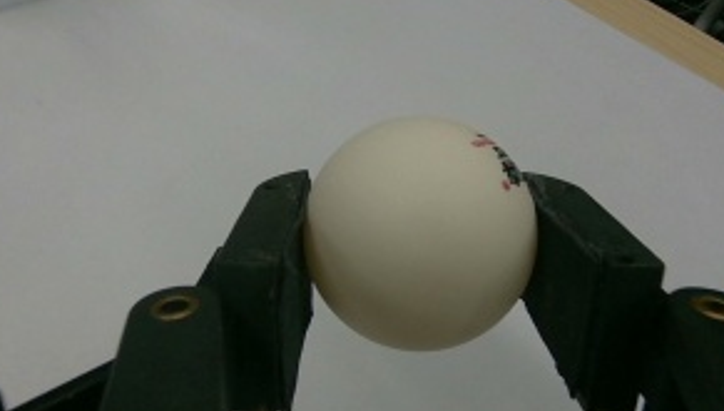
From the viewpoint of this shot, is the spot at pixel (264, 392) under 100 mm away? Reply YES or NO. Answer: YES.
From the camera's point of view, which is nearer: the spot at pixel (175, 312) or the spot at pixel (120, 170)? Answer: The spot at pixel (175, 312).
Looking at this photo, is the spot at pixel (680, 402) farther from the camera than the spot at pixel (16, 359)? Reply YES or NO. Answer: NO.
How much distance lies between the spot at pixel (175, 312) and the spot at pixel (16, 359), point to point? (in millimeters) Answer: 144 mm.
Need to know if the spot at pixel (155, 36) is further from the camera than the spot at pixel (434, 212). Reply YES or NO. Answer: YES.
